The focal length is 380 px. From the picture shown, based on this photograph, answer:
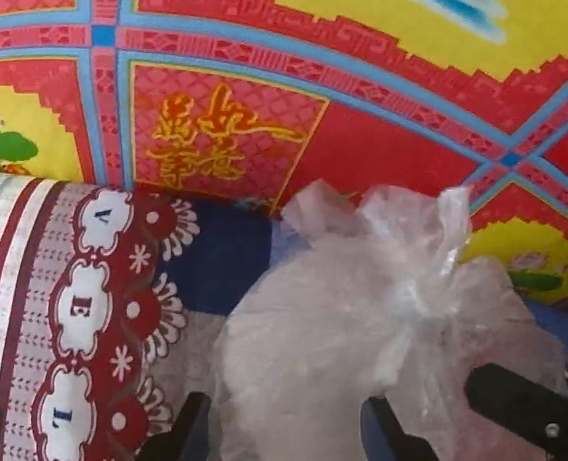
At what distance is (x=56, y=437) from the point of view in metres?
0.094

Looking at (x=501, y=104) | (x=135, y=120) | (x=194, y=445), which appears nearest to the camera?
(x=194, y=445)

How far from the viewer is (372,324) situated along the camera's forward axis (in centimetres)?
12.0

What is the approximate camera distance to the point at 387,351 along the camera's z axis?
118mm

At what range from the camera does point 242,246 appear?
15.4 cm

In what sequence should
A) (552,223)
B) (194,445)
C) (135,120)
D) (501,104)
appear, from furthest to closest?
(552,223) > (135,120) > (501,104) > (194,445)

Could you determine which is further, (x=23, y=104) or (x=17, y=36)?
(x=23, y=104)

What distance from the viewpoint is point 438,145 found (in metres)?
0.128

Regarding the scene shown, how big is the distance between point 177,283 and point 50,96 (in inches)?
3.45

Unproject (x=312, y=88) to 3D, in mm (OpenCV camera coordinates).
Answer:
(9, -46, 115)

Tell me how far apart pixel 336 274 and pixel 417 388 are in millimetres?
49

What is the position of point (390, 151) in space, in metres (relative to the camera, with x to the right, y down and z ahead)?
(0.039, -0.030, 0.135)

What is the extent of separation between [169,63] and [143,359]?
0.099 metres

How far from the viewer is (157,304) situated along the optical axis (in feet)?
0.426

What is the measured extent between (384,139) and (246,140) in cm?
5.0

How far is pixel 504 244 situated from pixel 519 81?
0.324 ft

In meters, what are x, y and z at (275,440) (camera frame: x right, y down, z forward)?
(-0.003, 0.064, 0.103)

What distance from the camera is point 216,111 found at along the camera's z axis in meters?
0.126

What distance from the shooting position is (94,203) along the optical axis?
0.142 metres

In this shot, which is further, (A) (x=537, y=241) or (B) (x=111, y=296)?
(A) (x=537, y=241)

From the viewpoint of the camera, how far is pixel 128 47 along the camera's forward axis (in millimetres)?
101

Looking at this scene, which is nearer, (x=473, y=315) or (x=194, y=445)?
(x=194, y=445)

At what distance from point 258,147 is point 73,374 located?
10.5 cm
